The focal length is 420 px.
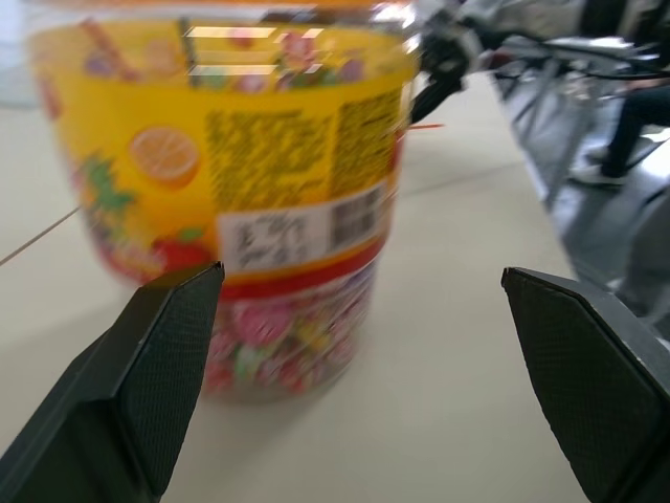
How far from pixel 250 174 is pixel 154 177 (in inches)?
0.98

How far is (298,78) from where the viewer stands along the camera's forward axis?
0.322 ft

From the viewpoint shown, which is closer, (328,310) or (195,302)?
(195,302)

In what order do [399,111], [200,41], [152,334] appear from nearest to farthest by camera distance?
[152,334], [200,41], [399,111]

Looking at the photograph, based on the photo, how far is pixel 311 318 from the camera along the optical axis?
15.2 cm

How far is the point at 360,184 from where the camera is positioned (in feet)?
0.414

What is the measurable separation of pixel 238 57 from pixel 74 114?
4.6cm

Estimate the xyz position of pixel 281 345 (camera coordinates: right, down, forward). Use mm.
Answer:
(-20, 34, 157)

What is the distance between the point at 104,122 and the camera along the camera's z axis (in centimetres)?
10.1

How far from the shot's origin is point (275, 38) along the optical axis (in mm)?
93

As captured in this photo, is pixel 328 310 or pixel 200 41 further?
pixel 328 310

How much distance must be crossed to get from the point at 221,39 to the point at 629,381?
99mm

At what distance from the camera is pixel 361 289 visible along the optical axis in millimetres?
165

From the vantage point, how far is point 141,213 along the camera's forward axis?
0.375 ft

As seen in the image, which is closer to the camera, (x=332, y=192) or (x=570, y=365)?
(x=570, y=365)

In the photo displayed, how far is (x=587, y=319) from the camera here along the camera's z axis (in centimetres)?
7.0

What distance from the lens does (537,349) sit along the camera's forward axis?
0.280 ft

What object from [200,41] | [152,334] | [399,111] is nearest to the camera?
[152,334]

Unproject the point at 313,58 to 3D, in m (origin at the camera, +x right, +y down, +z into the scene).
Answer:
(-0.005, -0.046, 0.097)

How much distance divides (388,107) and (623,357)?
8.7 centimetres

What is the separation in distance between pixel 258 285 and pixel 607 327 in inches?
3.73

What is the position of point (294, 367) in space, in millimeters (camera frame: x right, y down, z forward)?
(-16, 46, 171)
